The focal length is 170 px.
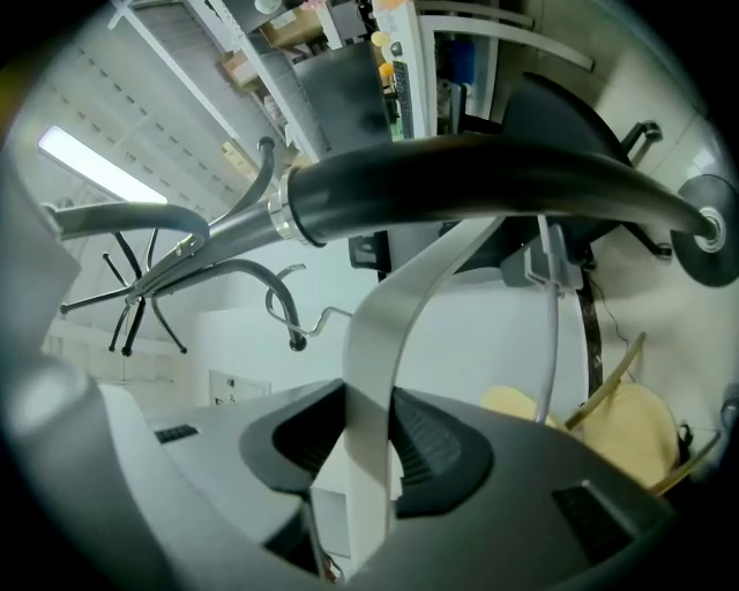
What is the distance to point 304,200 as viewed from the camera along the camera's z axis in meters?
0.086

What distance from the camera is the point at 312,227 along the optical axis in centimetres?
9.5

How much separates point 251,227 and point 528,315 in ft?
2.876

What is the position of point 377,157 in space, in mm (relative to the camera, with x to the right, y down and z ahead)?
(4, -68, 75)

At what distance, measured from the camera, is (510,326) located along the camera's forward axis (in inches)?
22.51

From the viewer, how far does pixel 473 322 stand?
0.614 m

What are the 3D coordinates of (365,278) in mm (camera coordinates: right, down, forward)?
(-16, -61, 790)

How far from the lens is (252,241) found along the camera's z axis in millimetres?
111

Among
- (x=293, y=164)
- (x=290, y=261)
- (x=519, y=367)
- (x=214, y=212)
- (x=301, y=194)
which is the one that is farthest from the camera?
(x=214, y=212)

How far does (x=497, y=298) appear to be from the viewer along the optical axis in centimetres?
61.7

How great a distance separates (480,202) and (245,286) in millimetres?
1571

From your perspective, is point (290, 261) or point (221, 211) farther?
point (221, 211)

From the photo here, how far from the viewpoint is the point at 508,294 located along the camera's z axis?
607mm

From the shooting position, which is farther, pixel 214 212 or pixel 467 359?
pixel 214 212

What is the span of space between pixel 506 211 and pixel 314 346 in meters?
0.789

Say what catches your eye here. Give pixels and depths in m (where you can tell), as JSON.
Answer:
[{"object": "pole", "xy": [462, 186], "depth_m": 0.072}, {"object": "white clothes hanger", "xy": [393, 311]}]

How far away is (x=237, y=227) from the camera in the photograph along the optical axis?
0.106 m

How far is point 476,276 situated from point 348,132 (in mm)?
1031
